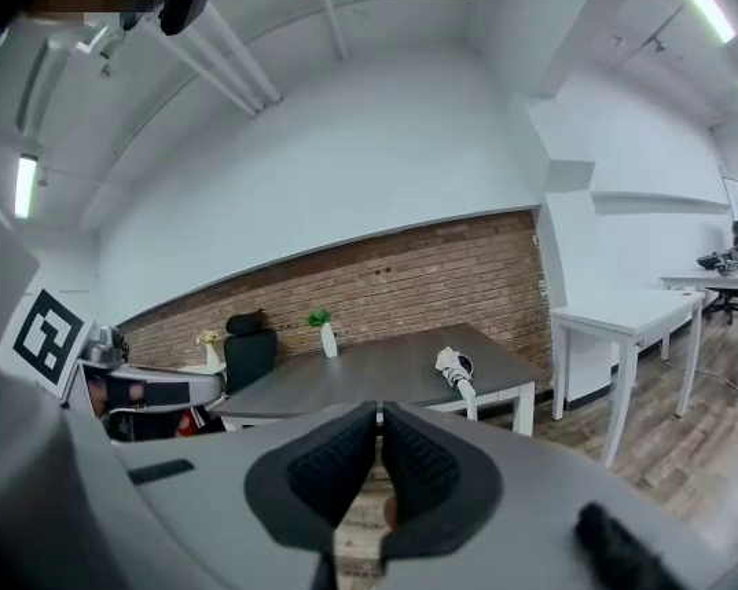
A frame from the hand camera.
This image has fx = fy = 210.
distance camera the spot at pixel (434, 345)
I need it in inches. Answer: 39.1 inches.
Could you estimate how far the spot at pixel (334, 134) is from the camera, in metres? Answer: 1.263 metres.
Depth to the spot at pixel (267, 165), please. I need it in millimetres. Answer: 1358 millimetres.
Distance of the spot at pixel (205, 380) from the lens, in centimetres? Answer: 16.1 centimetres.
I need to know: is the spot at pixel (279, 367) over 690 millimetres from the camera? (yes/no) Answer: Yes.
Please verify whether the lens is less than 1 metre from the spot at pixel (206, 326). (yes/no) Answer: No.
